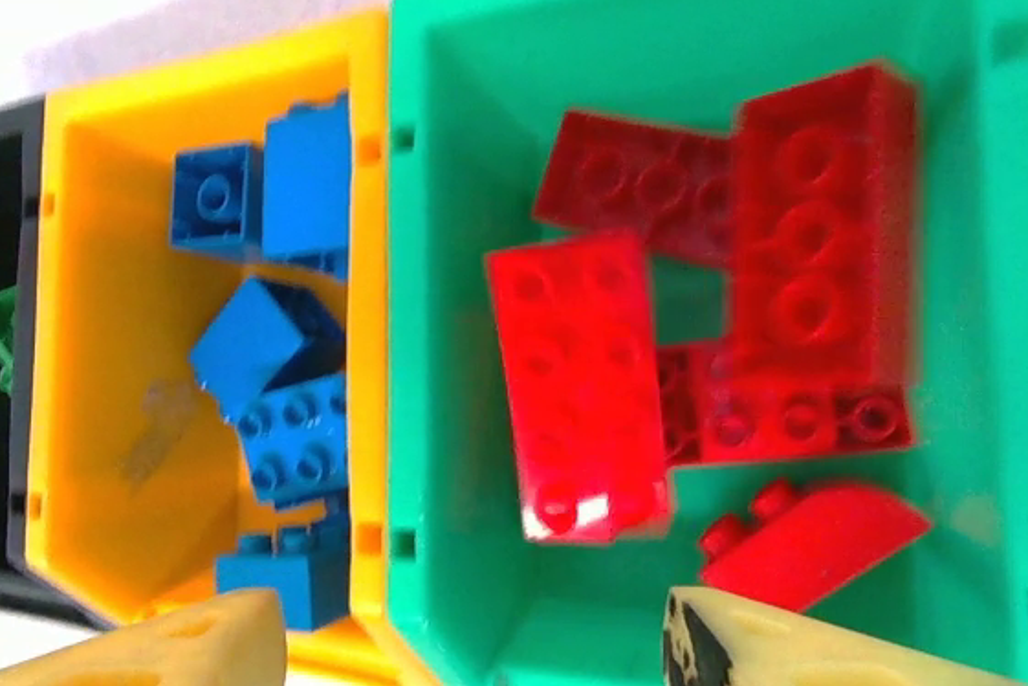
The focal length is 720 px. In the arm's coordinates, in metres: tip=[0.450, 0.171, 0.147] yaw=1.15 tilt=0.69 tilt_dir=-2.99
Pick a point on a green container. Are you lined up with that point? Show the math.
Green container: at (671, 26)
Where the gripper would land if lowered vertically: (613, 540)
Gap right in the image ≈ 0.021 m
Gap up in the image ≈ 0.113 m
Image right, in the arm's axes = (cos(yaw), sin(yaw)) = (cos(1.15), sin(1.15)) = (0.408, 0.913)
Image up, in the arm's axes = (-sin(yaw), cos(yaw)) = (-0.913, 0.408)
Move = gap right × image right + gap up × image up = 0.021 × (0.408, 0.913) + 0.113 × (-0.913, 0.408) = (-0.095, 0.065) m
New position = tip + move = (0.450, 0.171) + (-0.095, 0.065) = (0.355, 0.236) m
Length of the move = √((-0.095)² + 0.065²) = 0.115 m
Lined up (within 0.02 m)? 0.115 ≥ 0.02, so no
